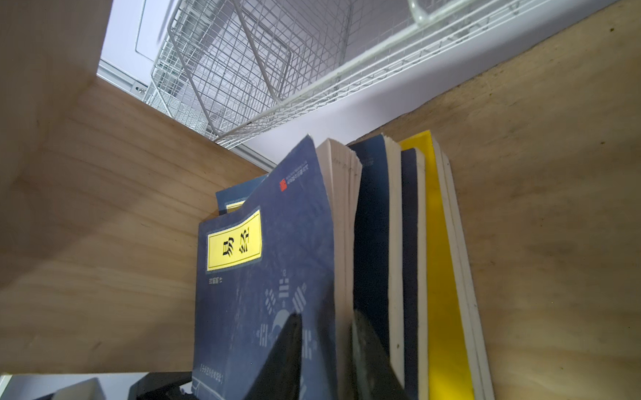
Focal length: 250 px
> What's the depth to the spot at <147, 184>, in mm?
216 mm.
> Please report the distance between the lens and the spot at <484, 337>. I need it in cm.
12 cm.
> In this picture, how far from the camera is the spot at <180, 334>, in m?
0.22 m.
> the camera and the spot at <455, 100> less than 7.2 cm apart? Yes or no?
No.
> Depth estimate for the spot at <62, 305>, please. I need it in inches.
7 in.
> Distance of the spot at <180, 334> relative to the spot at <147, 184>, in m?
0.13 m.
